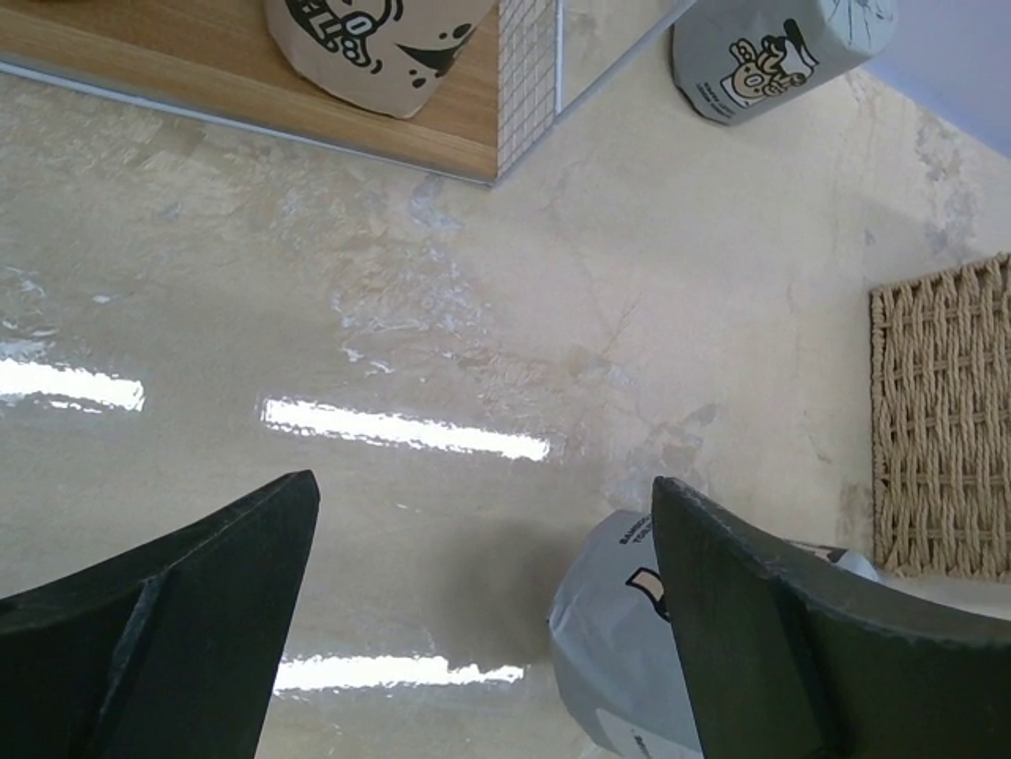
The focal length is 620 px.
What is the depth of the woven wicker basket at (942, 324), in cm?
49.1
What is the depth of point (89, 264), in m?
0.273
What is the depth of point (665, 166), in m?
0.451
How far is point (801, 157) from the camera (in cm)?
53.1
